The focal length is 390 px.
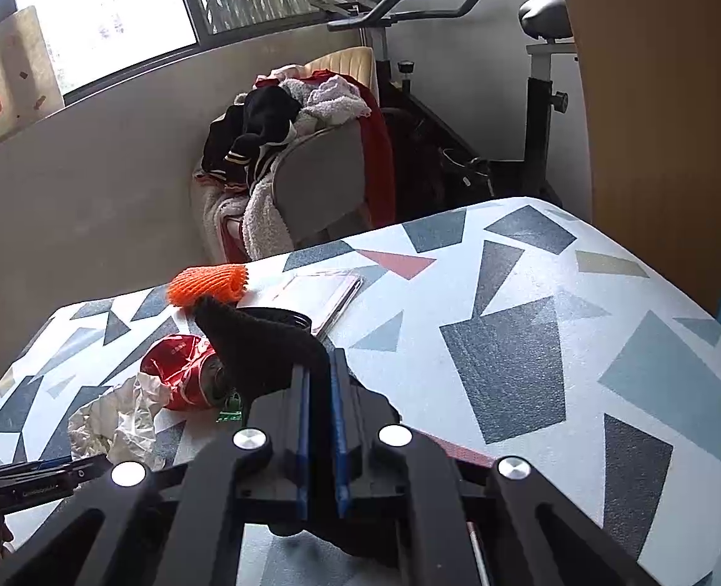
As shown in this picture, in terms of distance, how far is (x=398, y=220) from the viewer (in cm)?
117.6

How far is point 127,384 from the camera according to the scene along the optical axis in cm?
27.4

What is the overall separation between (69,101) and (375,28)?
1117 mm

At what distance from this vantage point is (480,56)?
106.5 centimetres

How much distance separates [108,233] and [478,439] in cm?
129.0

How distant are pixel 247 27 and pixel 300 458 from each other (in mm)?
1696

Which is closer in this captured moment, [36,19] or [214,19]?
[36,19]

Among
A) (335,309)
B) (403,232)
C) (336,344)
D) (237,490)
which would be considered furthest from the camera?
(403,232)

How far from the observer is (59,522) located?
45 millimetres

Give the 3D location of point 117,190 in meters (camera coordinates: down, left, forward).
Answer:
(-0.335, 0.803, 1.061)

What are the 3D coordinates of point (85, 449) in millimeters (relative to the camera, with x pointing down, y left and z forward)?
(144, 234, 254)

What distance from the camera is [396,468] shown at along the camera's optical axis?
0.075 m

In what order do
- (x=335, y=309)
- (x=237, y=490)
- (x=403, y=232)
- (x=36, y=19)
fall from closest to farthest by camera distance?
(x=237, y=490) < (x=335, y=309) < (x=403, y=232) < (x=36, y=19)

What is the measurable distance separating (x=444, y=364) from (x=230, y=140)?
38.47 inches

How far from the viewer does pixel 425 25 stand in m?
1.151

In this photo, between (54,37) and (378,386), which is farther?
(54,37)

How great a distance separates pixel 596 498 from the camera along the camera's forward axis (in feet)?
0.577

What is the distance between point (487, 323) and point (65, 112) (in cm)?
132.1

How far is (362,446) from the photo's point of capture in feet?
0.267

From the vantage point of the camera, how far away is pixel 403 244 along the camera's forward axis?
52.5cm

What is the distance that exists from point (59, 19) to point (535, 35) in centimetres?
158.3

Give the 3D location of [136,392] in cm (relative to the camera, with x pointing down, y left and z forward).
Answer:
(8.6, 18.2, 27.2)

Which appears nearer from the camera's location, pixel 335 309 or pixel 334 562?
pixel 334 562
